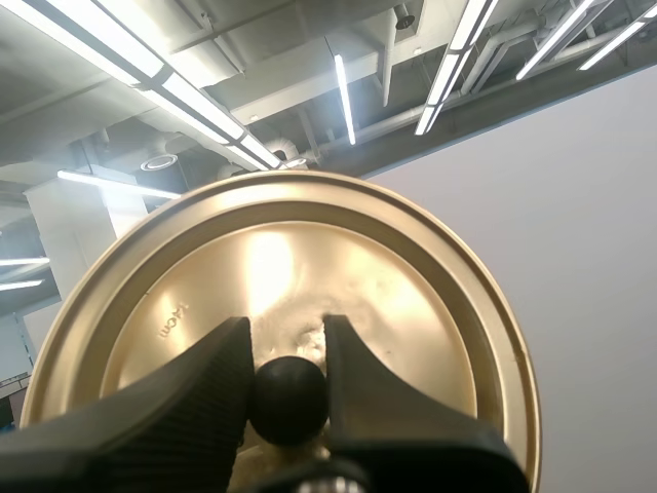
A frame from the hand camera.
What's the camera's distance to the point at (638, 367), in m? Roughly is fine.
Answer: approximately 0.48 m
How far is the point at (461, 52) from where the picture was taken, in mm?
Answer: approximately 3041 mm
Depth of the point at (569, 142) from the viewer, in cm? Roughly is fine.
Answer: approximately 48 cm
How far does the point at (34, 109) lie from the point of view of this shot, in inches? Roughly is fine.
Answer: approximately 86 in
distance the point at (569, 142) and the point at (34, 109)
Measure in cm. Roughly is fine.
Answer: approximately 266 cm
